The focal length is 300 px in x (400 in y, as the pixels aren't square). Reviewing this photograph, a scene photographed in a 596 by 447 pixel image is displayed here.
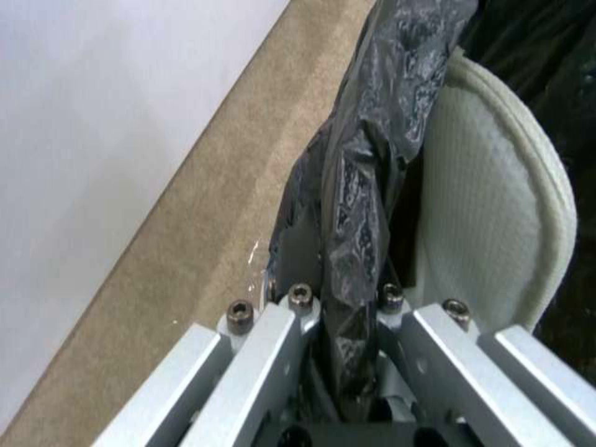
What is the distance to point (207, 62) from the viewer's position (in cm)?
54.9

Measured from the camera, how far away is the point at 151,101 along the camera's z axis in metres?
0.443

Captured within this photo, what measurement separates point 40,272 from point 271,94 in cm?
50.3

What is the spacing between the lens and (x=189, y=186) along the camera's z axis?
57.3 centimetres

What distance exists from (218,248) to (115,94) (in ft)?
0.777

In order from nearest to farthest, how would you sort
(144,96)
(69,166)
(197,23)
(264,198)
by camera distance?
(69,166)
(144,96)
(197,23)
(264,198)

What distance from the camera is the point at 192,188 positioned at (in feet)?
1.880

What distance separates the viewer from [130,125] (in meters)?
0.419

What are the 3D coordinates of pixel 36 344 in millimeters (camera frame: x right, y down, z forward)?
(-336, 118, 385)

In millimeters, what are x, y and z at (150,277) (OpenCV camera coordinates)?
(-242, 67, 496)

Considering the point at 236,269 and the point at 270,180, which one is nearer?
the point at 236,269

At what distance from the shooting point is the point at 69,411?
0.410 meters

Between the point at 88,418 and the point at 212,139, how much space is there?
409mm

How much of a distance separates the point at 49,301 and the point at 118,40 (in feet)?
0.854

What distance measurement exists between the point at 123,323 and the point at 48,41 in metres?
0.304

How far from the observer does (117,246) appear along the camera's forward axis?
0.474 meters

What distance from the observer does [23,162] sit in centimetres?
29.8

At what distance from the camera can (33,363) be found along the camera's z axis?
0.391m

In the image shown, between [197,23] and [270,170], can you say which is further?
[270,170]

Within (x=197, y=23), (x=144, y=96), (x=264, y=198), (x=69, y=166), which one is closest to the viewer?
(x=69, y=166)

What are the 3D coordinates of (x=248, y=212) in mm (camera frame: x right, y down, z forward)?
(-93, -14, 571)

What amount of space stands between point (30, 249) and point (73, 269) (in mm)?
74

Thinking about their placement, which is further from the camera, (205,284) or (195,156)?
(195,156)
